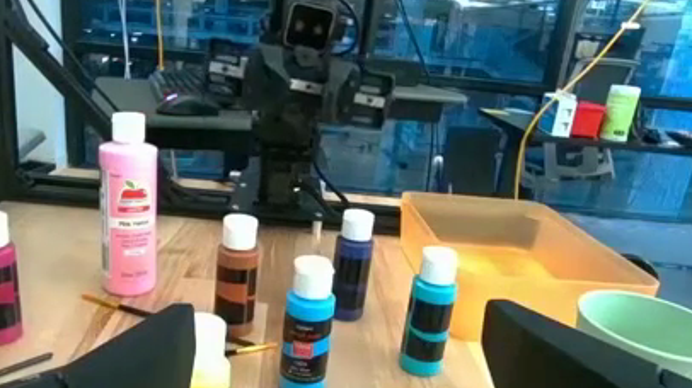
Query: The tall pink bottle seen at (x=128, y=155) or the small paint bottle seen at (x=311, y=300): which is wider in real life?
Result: The tall pink bottle
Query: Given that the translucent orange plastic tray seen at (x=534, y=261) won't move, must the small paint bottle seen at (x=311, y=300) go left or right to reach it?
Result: Right
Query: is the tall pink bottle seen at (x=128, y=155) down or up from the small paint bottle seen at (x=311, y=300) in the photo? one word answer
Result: Up
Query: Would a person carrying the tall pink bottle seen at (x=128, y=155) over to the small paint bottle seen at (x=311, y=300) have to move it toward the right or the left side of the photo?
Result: Right
